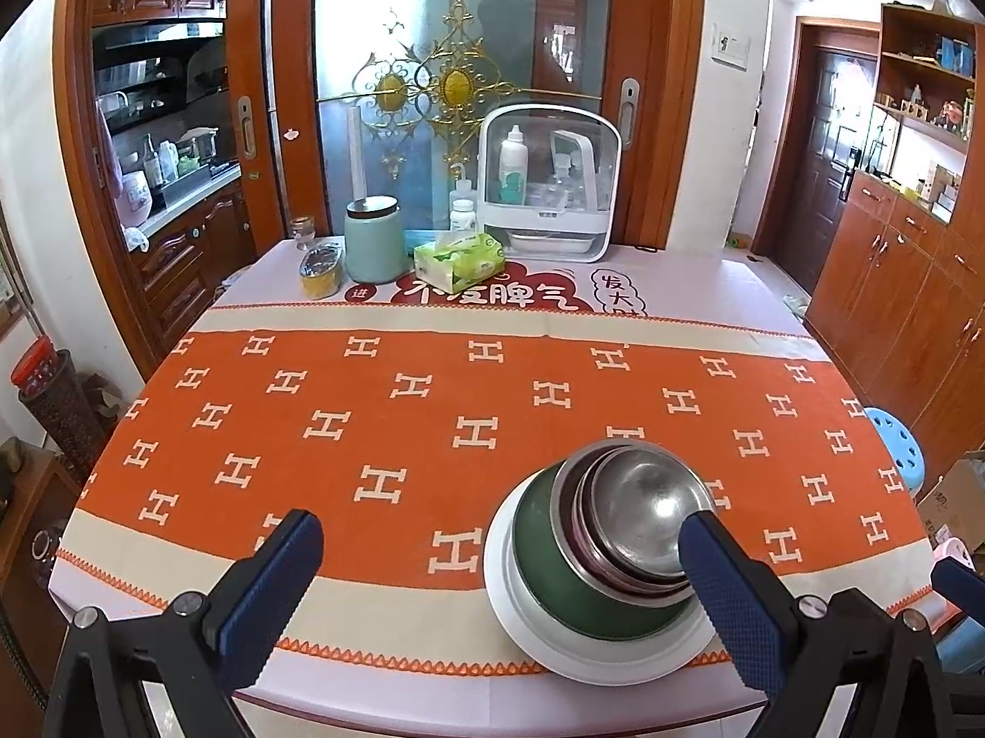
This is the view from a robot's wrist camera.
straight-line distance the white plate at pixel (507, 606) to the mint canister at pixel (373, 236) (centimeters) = 59
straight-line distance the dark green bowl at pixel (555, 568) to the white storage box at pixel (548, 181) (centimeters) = 68
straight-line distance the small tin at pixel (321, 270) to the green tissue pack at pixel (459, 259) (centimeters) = 24
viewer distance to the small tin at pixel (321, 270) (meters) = 0.66
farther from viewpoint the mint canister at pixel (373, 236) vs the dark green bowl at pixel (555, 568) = mint canister
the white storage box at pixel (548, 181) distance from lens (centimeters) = 72
